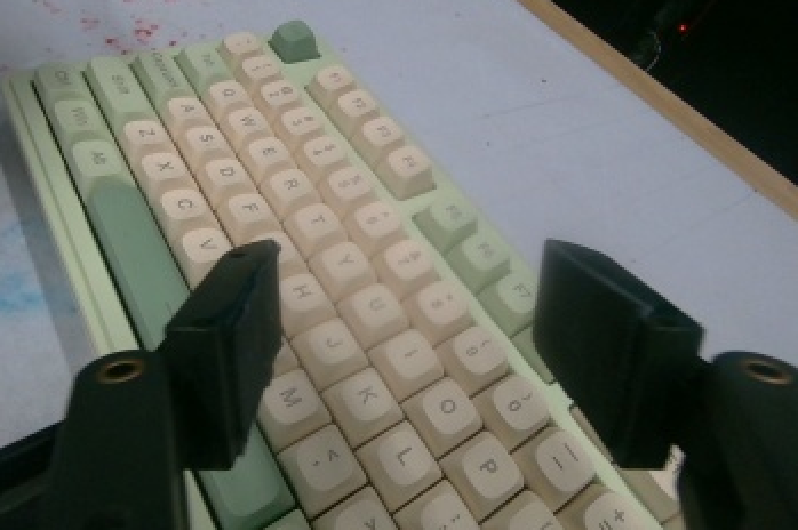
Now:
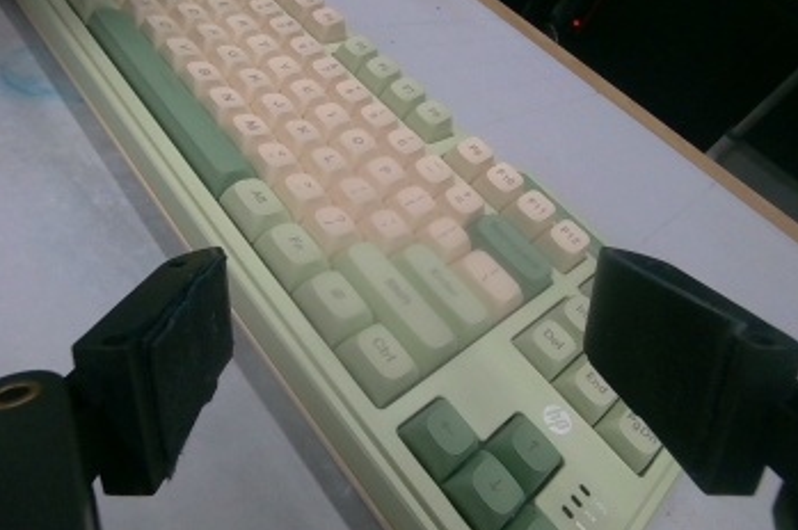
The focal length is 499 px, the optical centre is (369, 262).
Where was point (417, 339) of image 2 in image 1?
out of view
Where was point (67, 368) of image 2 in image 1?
out of view
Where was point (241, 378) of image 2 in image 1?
out of view
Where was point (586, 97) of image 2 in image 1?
[740, 202]
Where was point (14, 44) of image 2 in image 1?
[5, 220]
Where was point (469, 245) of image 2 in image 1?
out of view
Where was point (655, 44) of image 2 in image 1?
[782, 54]
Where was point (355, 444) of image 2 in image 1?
out of view
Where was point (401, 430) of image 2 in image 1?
out of view
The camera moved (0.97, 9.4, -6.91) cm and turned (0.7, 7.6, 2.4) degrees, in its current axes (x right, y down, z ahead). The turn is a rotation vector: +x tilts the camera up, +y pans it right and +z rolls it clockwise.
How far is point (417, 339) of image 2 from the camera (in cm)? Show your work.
In image 1: out of view, so can't triangulate
Depth: about 15.7 cm
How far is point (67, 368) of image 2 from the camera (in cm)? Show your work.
In image 1: out of view, so can't triangulate
Depth: about 14.5 cm
